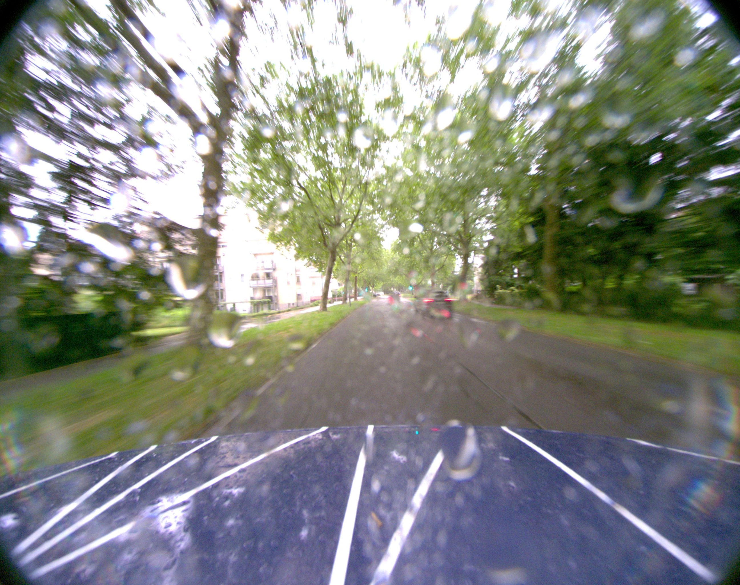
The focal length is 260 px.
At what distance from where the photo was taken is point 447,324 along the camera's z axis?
39.4ft

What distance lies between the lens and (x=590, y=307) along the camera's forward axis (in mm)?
17791

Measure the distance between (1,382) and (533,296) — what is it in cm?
3068

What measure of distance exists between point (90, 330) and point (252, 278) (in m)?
32.9

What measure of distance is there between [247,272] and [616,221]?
43.6 metres

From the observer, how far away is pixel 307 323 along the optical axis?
14.5m

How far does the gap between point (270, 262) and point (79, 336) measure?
1268 inches

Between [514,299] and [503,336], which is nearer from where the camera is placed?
[503,336]

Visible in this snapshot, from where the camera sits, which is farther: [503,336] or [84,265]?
[84,265]

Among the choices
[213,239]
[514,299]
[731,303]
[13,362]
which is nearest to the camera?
[213,239]

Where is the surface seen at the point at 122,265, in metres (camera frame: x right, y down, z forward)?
(-11.68, -1.40, 12.17)

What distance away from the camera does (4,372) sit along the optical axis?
7.21 metres

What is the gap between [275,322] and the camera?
17.2 metres

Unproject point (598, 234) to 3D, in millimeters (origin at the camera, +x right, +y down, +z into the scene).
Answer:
(11736, -3156, 13411)

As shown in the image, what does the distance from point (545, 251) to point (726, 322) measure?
23.8 feet

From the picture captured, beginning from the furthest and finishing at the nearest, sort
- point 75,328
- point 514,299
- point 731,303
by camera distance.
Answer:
1. point 514,299
2. point 731,303
3. point 75,328

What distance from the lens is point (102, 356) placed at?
33.3ft

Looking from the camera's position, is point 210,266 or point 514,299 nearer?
point 210,266

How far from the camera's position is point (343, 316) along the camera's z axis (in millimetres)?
17557

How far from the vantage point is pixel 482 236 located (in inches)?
1431

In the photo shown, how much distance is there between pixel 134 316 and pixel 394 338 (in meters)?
11.8

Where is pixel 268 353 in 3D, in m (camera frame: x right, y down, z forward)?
(-2.81, 1.58, 7.07)

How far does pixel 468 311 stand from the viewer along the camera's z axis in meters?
16.9
